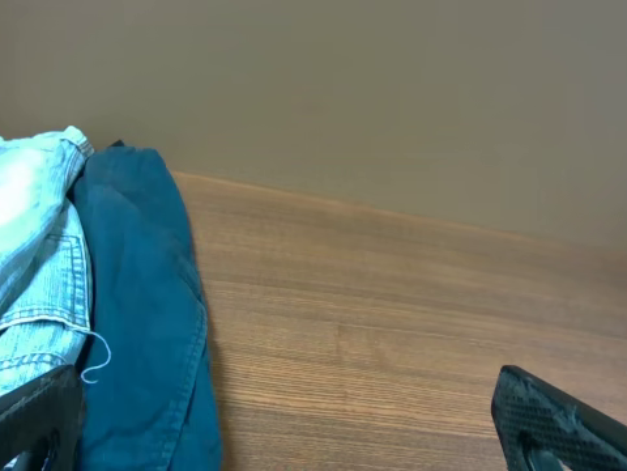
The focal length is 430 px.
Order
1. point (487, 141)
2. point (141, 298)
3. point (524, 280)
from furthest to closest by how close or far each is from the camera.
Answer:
1. point (487, 141)
2. point (524, 280)
3. point (141, 298)

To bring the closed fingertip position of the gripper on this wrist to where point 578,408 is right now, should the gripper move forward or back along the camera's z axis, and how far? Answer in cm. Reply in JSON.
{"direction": "back", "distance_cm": 2.1}

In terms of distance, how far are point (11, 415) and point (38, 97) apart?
1.960ft

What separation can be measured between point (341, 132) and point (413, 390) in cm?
36.1

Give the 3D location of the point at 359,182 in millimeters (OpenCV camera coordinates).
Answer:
(67, -77, 624)

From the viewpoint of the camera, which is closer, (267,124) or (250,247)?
(250,247)

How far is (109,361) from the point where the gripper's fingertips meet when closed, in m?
0.176

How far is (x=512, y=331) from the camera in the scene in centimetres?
44.5

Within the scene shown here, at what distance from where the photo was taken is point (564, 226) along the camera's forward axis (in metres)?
0.684

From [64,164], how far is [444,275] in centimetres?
43.6

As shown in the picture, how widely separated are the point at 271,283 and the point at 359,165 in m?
0.264

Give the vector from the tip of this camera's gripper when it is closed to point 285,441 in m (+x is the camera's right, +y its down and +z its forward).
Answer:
(-0.013, 0.100, 0.179)

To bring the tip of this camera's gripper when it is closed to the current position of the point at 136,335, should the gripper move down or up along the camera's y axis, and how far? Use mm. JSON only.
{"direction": "down", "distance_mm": 27}

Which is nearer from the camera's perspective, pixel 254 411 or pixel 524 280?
pixel 254 411

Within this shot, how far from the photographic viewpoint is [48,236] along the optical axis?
31.0 cm

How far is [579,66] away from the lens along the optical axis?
55.6 cm

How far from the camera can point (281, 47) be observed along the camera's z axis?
52.3cm

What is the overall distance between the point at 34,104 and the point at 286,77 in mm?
335

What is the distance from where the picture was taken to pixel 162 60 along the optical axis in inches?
20.54

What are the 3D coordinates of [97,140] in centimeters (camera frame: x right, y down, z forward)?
(-29.9, -13.1, 56.9)

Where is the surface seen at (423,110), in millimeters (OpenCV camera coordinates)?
(147, -167, 574)

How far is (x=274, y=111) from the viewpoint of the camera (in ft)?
1.848

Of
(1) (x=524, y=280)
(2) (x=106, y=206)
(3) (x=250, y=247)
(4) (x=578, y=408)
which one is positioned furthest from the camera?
(1) (x=524, y=280)

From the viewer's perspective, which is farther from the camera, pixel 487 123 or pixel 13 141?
pixel 487 123

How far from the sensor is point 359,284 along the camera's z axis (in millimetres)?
455

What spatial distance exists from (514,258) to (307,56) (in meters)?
0.391

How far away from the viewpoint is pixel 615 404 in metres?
0.385
